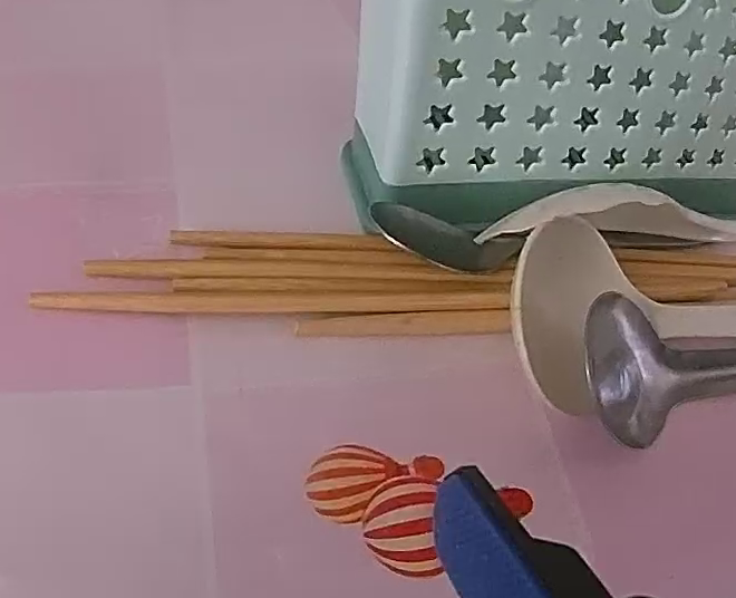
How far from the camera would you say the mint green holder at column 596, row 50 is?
7.9 inches
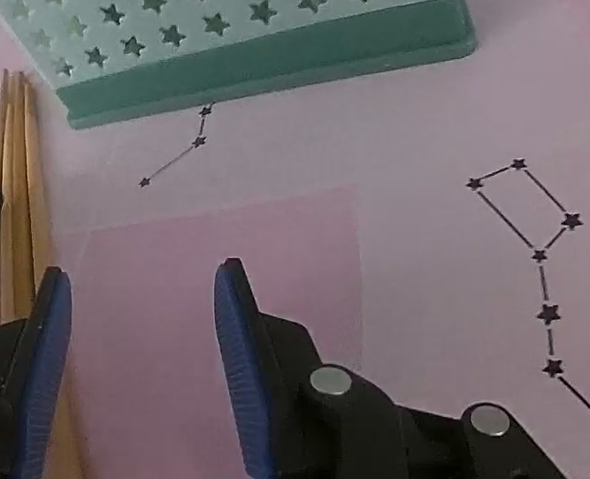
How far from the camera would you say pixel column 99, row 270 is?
7.0 inches
